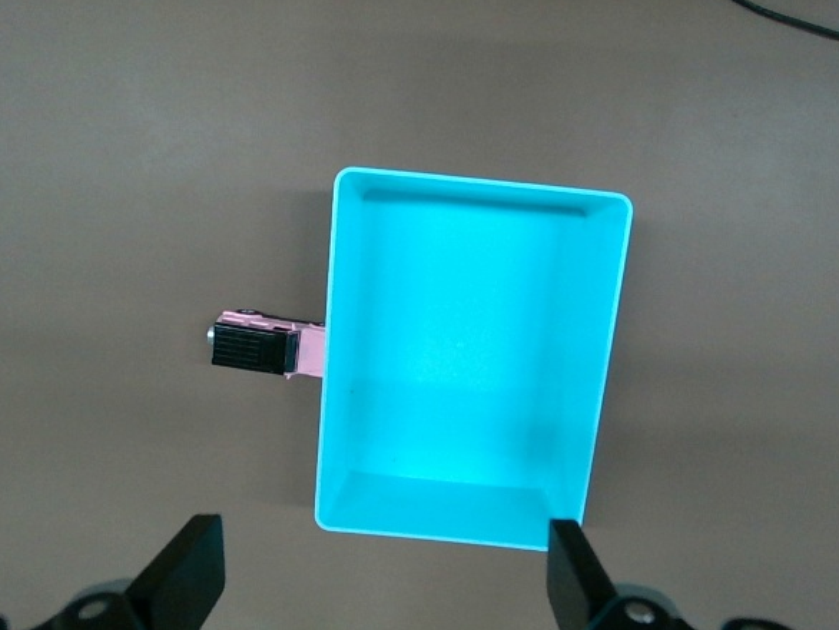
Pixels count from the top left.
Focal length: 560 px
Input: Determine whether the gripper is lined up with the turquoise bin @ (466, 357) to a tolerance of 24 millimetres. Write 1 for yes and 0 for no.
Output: 0
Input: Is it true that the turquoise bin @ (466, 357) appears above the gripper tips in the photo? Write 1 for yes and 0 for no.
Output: 1.
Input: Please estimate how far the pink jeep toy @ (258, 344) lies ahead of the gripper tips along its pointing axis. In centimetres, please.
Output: 36.1 centimetres.
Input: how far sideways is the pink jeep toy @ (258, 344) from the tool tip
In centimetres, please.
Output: Left by 14.5 centimetres.
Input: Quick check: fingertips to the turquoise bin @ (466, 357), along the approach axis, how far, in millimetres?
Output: 401 millimetres.
